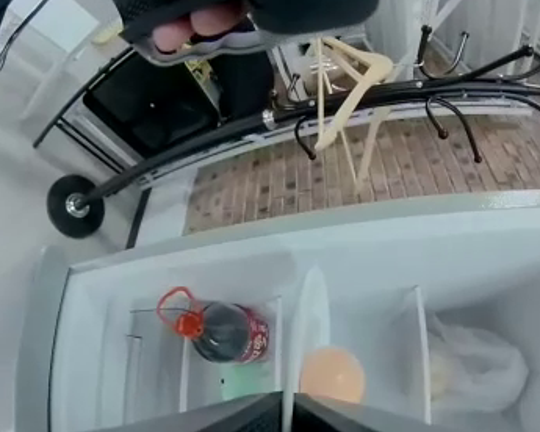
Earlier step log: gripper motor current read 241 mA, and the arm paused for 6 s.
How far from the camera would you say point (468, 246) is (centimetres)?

Close to 17.7cm.

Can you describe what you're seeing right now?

I'm looking down into a white, divided compartment holding a bottle of dark liquid and a few other items, with a black rack and wooden hangers beyond it over a brick-patterned floor.

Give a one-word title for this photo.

Drawer

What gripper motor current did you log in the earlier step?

I logged a gripper motor current of 241 mA.

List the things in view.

A bottle of dark liquid with a red cap and handle, a round peach-coloured object, a pale green item, a whitish plastic bag, white dividers, wooden hangers, a black rack with hooks and a black wheel.

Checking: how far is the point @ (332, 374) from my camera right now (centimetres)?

About 11.1cm.

